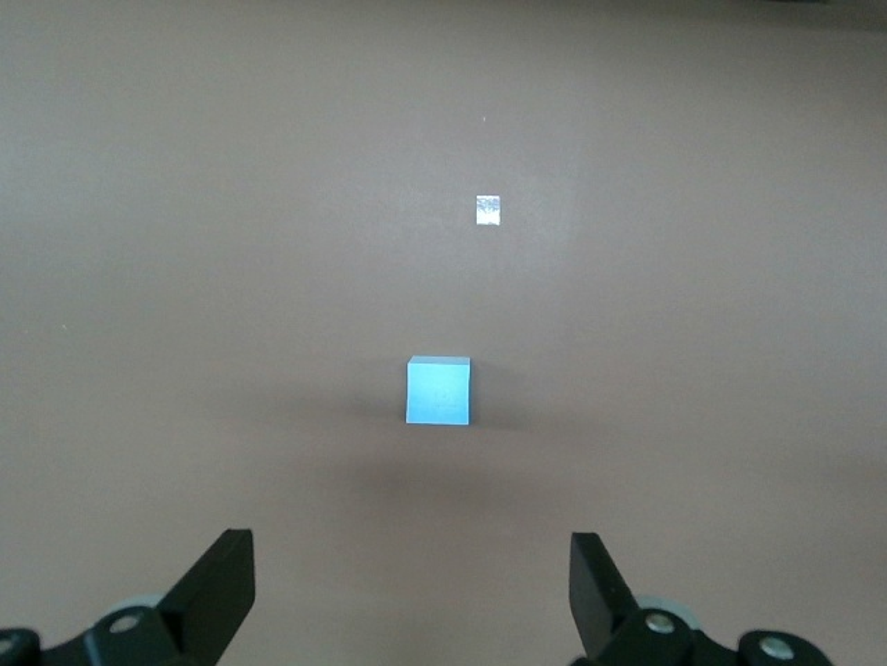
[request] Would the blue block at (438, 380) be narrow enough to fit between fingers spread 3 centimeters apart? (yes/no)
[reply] No
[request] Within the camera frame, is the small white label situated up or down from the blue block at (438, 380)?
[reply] Up
